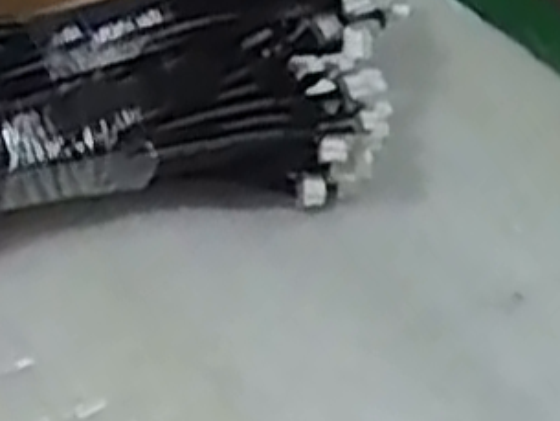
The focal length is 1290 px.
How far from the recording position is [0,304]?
0.43 metres

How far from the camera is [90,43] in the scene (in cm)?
49.1

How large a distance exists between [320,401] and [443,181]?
0.13 meters

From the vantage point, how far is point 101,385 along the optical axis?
0.42 meters

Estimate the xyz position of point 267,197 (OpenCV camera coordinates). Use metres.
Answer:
(-0.005, -0.005, 0.491)

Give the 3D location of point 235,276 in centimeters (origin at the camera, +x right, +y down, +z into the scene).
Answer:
(-1.6, 2.4, 46.9)

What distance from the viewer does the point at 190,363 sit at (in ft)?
1.43

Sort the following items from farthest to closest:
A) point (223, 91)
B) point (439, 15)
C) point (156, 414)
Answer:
point (439, 15)
point (223, 91)
point (156, 414)

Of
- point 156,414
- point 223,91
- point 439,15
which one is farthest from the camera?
point 439,15

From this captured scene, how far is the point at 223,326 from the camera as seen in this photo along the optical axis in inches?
17.74

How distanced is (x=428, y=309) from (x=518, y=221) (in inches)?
2.62

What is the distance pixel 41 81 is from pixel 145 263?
0.08 meters

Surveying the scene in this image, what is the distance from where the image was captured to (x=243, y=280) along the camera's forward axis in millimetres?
468

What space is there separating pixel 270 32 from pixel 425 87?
0.322 ft

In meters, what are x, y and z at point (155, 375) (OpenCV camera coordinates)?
(-0.042, 0.055, 0.428)

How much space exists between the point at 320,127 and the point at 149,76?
74mm

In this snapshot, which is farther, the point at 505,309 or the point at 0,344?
the point at 505,309

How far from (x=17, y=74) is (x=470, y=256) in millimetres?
183

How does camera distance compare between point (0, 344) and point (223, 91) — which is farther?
point (223, 91)

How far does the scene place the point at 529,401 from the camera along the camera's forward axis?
1.460 ft

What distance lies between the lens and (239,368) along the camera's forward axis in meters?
0.44

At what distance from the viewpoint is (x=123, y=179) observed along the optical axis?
1.507ft
